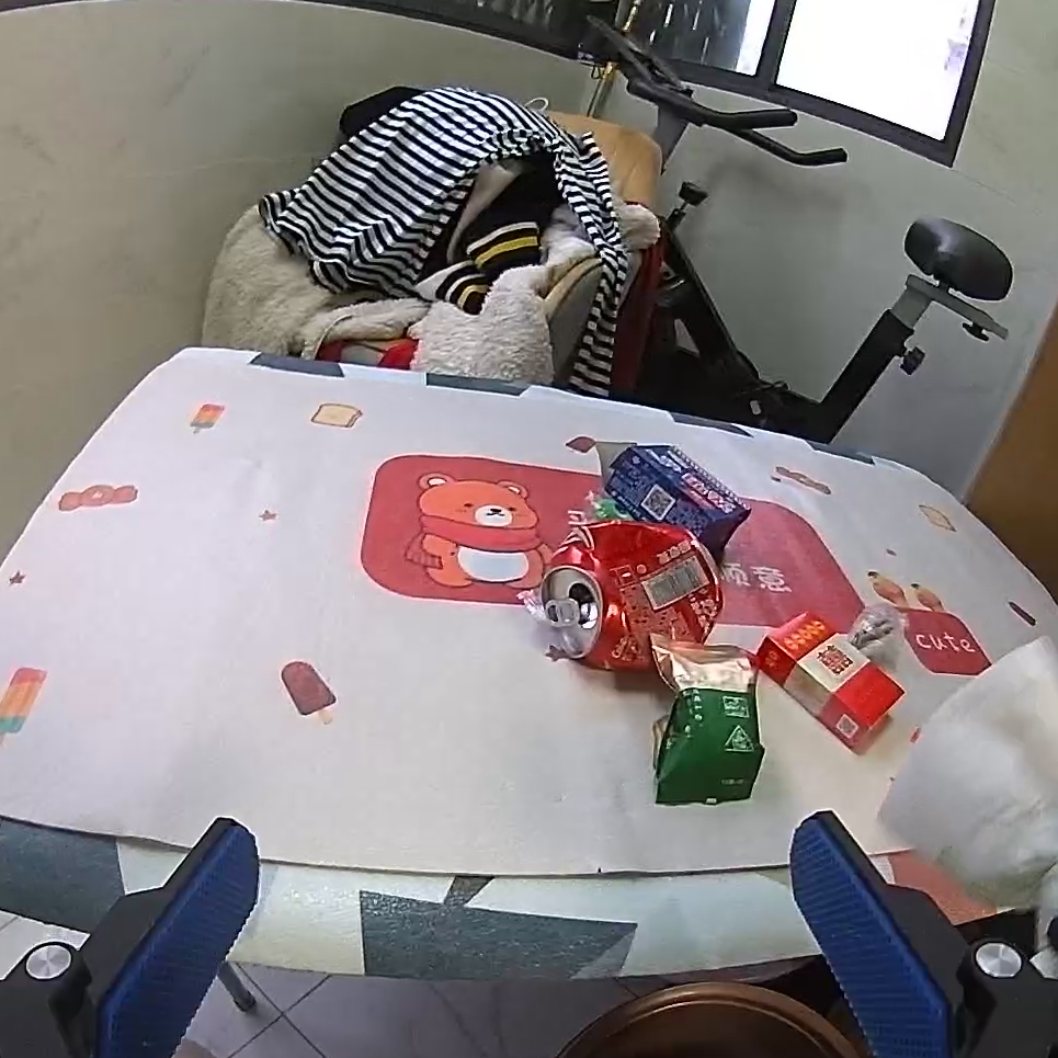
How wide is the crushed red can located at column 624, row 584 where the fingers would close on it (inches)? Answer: 4.3
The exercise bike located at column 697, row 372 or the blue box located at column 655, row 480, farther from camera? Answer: exercise bike
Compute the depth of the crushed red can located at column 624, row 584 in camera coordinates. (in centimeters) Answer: 38.9
